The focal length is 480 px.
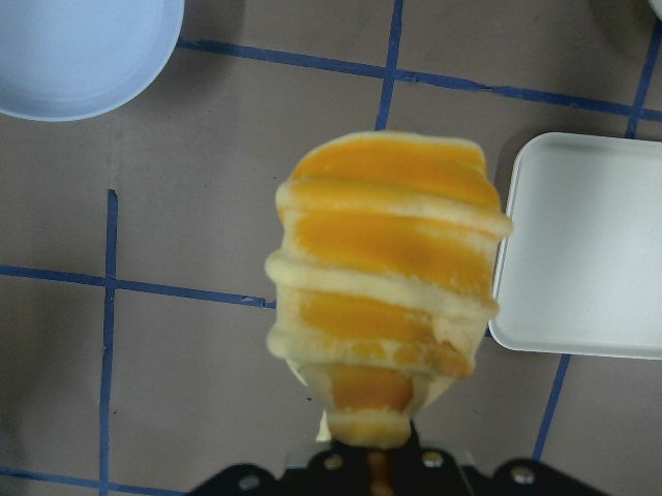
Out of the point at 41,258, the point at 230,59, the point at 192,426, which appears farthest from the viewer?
the point at 192,426

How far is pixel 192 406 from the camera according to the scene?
20.56 inches

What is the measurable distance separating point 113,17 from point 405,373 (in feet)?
1.433

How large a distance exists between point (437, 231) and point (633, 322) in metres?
0.480

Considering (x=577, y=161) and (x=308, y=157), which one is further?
(x=577, y=161)

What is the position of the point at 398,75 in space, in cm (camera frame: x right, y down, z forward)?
(6.0, -15.8, 44.0)

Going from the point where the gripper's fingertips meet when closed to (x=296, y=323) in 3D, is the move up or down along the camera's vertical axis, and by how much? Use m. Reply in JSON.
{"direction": "up", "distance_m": 0.038}

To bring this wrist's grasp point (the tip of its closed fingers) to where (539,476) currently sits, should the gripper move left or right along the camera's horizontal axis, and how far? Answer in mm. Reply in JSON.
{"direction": "right", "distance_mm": 33}

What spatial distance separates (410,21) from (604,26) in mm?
176

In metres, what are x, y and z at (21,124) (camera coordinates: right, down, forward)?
(-0.291, -0.116, 0.447)

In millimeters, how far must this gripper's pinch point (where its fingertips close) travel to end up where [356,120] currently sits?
339

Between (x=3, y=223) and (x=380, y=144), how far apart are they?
1.567ft

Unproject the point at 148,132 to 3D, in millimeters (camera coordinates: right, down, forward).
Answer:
(-172, -108, 449)

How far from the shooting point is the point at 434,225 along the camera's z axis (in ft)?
0.411

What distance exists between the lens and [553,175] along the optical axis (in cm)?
46.1

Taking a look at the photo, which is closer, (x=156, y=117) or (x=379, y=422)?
(x=379, y=422)

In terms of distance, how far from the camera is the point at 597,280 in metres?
0.489

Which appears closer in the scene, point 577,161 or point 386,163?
point 386,163

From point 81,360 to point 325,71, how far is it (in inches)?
15.23

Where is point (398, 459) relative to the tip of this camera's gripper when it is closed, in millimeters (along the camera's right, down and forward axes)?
(4, -6, -43)

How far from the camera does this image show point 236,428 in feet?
1.736

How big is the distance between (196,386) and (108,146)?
261mm

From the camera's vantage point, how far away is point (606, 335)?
504mm

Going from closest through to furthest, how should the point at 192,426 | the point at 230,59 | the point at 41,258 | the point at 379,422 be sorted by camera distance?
1. the point at 379,422
2. the point at 230,59
3. the point at 41,258
4. the point at 192,426

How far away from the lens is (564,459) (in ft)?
1.783

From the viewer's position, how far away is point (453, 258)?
0.125 m

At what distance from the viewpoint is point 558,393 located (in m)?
0.522
